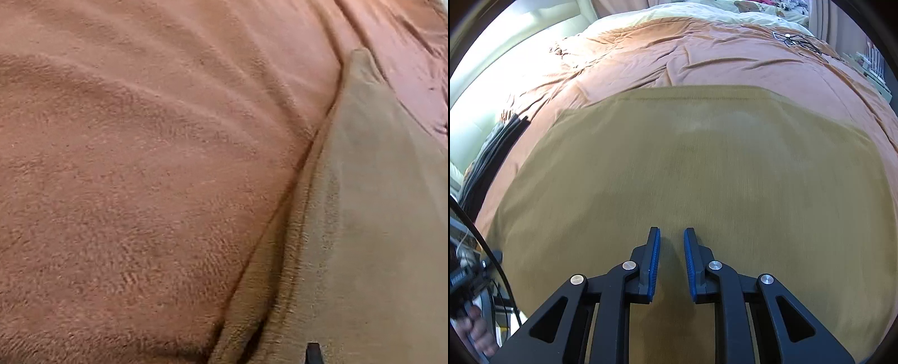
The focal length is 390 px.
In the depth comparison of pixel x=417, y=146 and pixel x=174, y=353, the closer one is pixel x=174, y=353.
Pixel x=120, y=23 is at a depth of 0.146 m.
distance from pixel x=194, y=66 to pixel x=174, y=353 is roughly 0.115 m
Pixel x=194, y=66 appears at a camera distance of 0.161 m.
